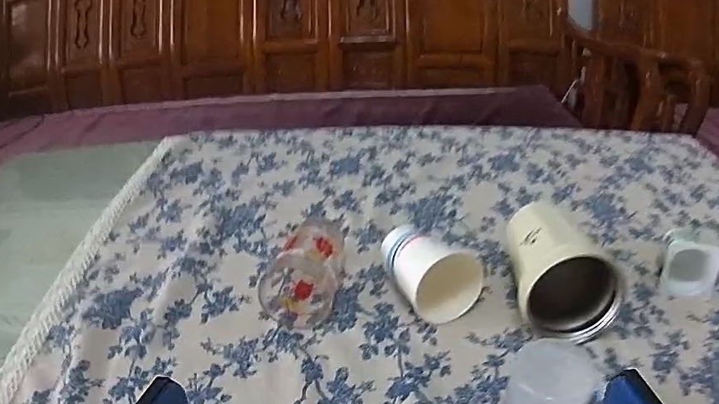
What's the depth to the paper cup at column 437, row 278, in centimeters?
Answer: Approximately 44 centimeters.
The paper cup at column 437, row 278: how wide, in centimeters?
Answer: It measures about 6 centimeters.
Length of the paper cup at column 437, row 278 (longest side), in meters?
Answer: around 0.09 meters
